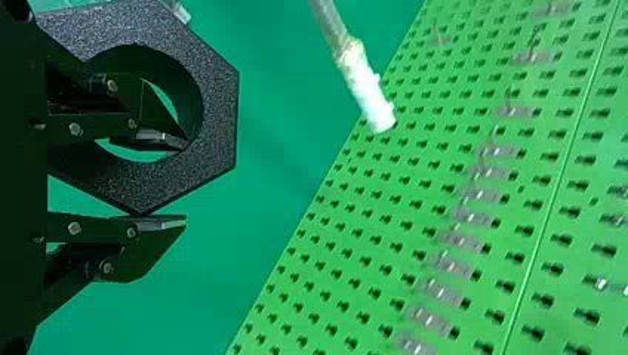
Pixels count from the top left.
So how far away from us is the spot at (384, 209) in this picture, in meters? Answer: 0.70 m.
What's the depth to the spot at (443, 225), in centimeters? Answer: 61 cm.
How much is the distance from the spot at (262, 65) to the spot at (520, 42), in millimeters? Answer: 598 mm.
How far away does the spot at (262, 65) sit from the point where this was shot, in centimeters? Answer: 69 cm.
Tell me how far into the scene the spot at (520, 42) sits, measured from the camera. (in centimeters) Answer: 74 cm.
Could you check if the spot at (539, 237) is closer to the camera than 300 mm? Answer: No.
